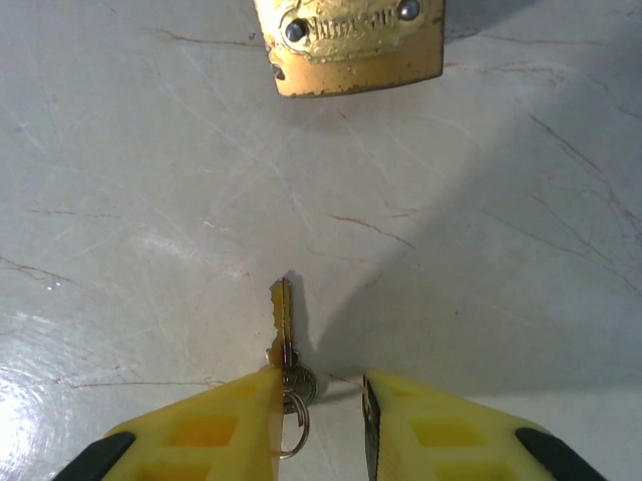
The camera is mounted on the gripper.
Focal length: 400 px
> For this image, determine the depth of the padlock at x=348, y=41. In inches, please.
Looks like 2.4 in.
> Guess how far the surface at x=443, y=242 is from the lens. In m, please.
0.084 m from the camera.
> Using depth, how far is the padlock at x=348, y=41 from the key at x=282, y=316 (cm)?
It comes to 6.0 cm.
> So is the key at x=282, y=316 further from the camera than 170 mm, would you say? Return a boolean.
false
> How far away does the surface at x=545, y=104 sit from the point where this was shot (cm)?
Somewhere near 7.4 cm.
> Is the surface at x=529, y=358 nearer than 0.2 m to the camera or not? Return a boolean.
true
